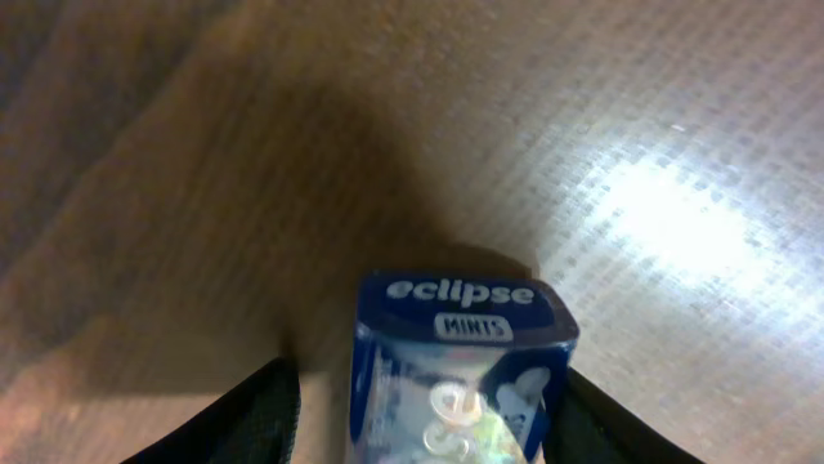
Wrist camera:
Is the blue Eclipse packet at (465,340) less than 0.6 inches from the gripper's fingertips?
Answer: No
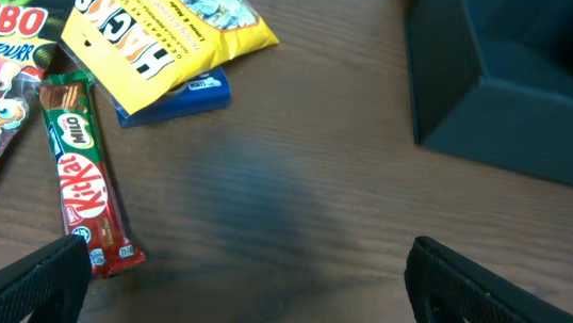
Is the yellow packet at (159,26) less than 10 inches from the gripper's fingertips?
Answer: Yes
